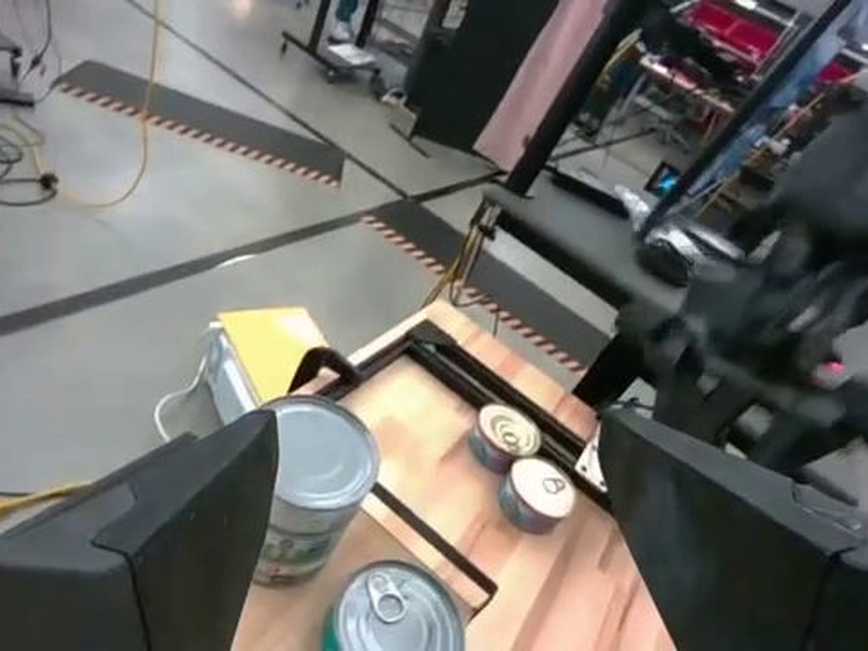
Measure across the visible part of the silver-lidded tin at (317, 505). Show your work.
Real span ~ 11.0 cm
Edges: (314, 572), (322, 399)
Span in pixels = sqrt((322 - 314)**2 + (572 - 399)**2) = 173 px
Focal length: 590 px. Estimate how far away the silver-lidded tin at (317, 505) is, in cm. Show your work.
Depth = focal length * real span / span in pixels = 590 * 11.0 / 173 = 37.5 cm
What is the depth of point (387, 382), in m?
0.80
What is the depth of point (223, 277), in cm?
220.4
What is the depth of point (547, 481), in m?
0.70
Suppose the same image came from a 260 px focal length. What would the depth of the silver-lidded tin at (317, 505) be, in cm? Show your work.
Depth = focal length * real span / span in pixels = 260 * 11.0 / 173 = 16.5 cm
